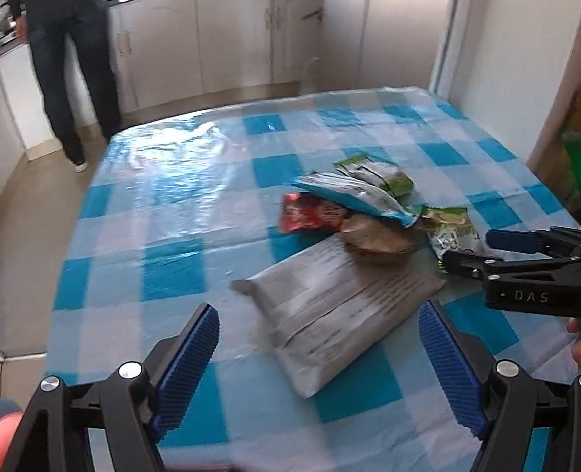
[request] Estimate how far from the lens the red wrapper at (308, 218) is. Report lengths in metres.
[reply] 0.26 m
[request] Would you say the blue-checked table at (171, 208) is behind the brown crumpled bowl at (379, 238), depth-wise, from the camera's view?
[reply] yes
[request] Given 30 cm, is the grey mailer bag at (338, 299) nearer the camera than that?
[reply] yes
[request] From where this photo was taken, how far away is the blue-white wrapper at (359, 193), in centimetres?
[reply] 25 cm
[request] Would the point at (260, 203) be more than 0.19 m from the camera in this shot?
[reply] yes
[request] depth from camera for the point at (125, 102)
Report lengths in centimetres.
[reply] 147 cm
